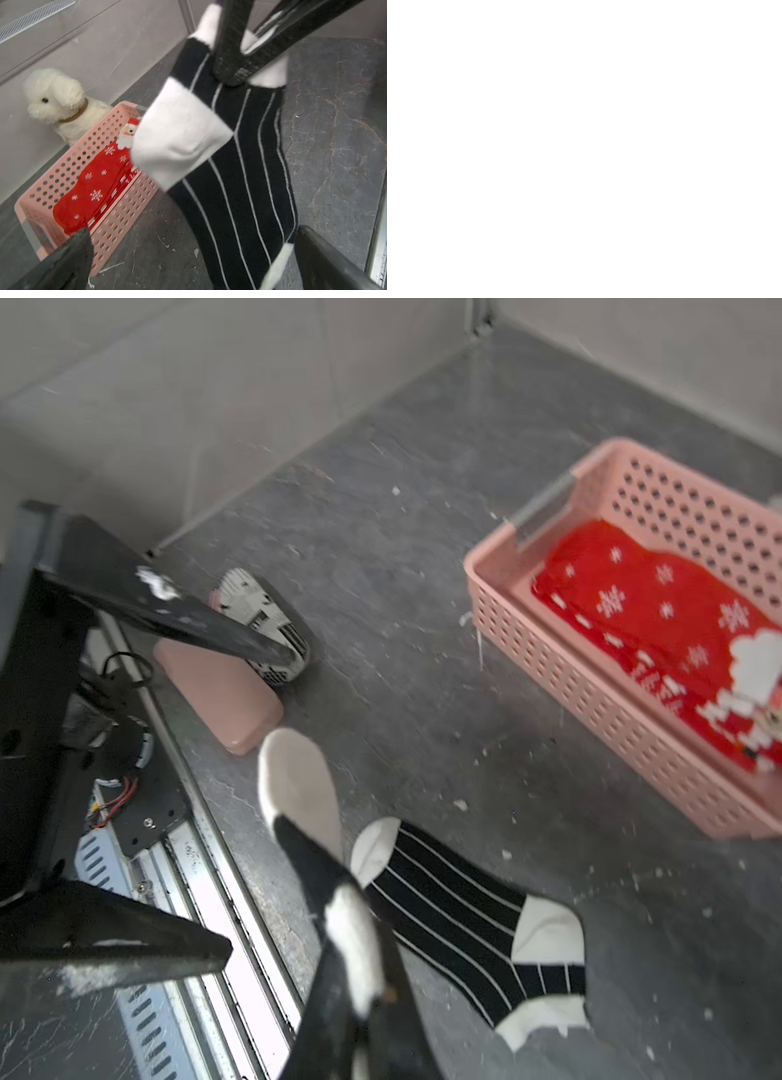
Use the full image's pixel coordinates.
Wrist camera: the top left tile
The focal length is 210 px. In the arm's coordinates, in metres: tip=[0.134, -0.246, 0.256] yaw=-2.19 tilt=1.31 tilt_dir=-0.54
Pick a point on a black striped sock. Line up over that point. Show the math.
Black striped sock: at (243, 156)
Going straight down, the gripper lands at: (208, 262)
Gap right in the image ≈ 0.031 m
Gap up in the image ≈ 0.038 m
Image right, in the arm's axes = (cos(yaw), sin(yaw)) = (cos(-2.19), sin(-2.19)) = (-0.580, -0.814)
Image up, in the arm's axes = (-sin(yaw), cos(yaw)) = (0.814, -0.580)
Move = gap right · image right + gap up · image up = 0.031 · (-0.580, -0.814) + 0.038 · (0.814, -0.580) = (0.013, -0.047) m
New position = tip + move = (0.134, -0.246) + (0.013, -0.047) = (0.147, -0.293) m
Length of the move = √(0.013² + (-0.047)²) = 0.049 m
Already lined up (within 0.02 m)? 0.049 ≥ 0.02, so no
